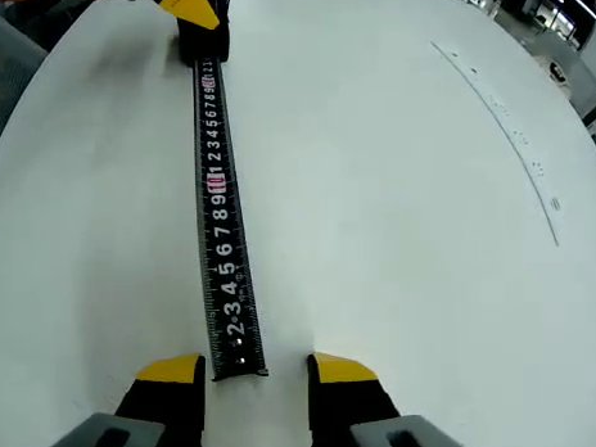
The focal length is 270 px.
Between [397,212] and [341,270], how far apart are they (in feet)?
0.182

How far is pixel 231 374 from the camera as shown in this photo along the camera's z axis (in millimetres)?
105

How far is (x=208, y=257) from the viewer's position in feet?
0.418

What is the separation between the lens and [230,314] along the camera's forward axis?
117 millimetres

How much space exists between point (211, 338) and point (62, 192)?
156 millimetres

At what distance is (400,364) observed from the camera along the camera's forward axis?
13.1 centimetres

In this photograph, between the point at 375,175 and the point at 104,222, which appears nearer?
the point at 104,222

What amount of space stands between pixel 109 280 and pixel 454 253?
217mm

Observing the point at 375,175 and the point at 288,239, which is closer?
the point at 288,239

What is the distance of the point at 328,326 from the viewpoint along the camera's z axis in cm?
13.6

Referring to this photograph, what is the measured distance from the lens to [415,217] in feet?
0.551

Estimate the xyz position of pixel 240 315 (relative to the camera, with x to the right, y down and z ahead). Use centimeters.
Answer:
(-2.5, 4.2, 11.8)

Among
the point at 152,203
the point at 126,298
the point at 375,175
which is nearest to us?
the point at 126,298

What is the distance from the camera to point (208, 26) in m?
0.158

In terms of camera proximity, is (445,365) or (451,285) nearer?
(445,365)

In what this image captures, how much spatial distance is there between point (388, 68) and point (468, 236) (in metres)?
0.180

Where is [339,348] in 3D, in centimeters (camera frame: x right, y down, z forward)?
(2.4, 6.5, 13.2)

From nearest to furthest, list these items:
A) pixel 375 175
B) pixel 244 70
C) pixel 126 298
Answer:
pixel 126 298, pixel 375 175, pixel 244 70

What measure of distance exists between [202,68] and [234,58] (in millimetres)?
39

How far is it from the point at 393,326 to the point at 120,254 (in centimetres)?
16.4

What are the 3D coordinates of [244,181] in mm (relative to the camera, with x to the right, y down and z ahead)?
(-32, -26, 162)

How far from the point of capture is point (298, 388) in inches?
4.75

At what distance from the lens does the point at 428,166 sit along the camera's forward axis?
0.616ft
